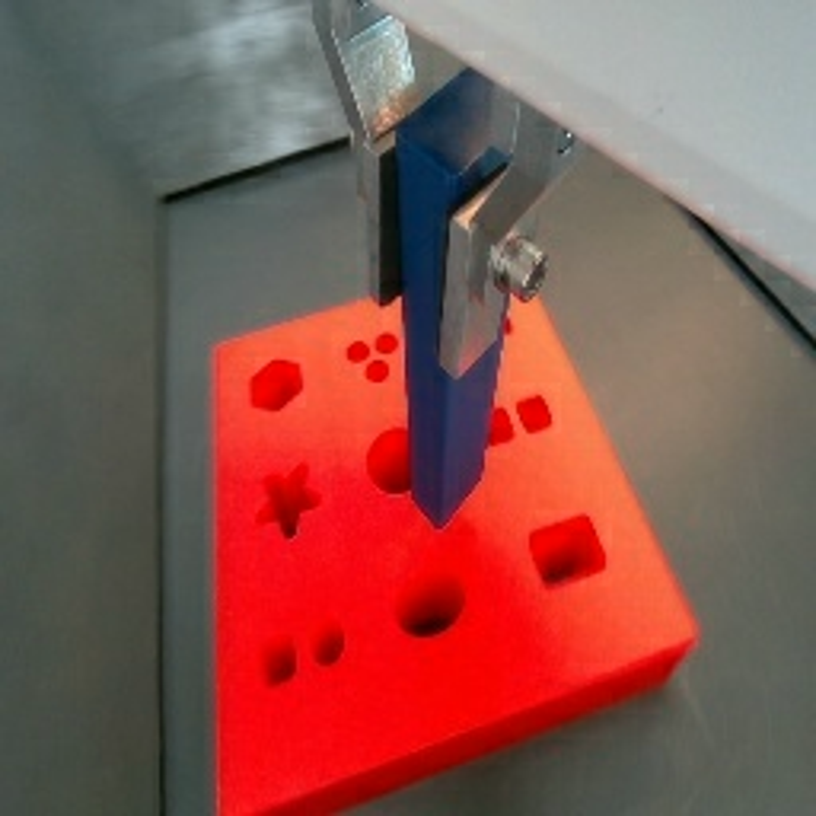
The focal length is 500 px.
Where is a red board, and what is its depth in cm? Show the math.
Pixel: (368, 651)
Edges: (218, 559), (661, 559)
Span in the image = 661 − 218 = 443 px
Real span ≈ 23.5 cm
Distance = focal length × real span / span in the image = 500 × 23.5 / 443 = 26.5 cm
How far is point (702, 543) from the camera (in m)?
0.31
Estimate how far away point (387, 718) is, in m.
0.23
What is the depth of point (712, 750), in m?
0.26
